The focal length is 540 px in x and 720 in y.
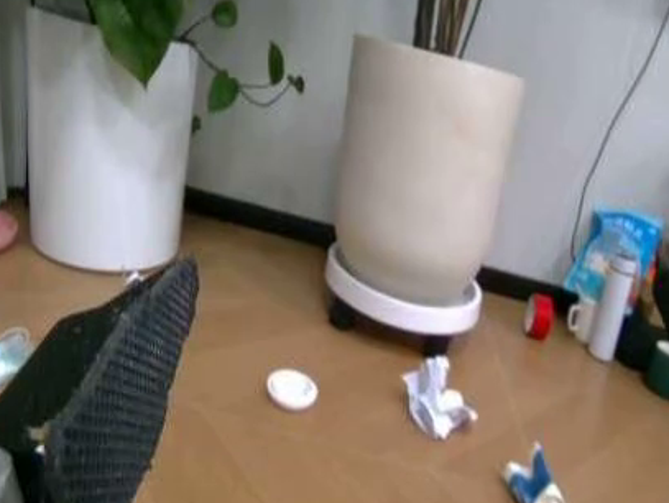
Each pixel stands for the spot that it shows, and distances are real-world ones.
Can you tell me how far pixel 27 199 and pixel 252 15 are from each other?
74.3cm

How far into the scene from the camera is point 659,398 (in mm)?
1271

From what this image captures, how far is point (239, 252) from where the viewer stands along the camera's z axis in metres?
1.527

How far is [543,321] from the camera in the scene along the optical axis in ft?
4.564

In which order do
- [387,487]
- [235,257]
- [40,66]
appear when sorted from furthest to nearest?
[235,257], [40,66], [387,487]

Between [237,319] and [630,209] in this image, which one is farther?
[630,209]

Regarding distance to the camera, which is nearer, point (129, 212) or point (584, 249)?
point (129, 212)

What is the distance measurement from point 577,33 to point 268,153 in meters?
0.953

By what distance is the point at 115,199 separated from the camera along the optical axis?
4.031 ft

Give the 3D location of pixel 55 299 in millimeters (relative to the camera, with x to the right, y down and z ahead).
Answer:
(-572, 76, 1128)

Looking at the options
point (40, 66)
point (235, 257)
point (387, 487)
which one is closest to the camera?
point (387, 487)

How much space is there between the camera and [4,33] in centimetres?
140.9

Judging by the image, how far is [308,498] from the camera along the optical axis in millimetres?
793

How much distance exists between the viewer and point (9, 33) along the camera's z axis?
142.5cm

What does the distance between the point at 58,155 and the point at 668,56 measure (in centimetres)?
160.9

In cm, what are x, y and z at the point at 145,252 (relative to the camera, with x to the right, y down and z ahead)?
(-44.8, 0.3, 130.1)

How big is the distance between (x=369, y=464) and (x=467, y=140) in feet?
1.734

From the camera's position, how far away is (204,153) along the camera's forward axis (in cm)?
170.1

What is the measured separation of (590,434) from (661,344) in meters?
0.383

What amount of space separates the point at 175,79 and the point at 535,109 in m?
1.002

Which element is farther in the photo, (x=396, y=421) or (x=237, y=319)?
(x=237, y=319)

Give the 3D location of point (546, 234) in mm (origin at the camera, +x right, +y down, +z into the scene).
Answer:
(658, -39, 1610)

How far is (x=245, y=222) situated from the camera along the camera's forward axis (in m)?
1.723
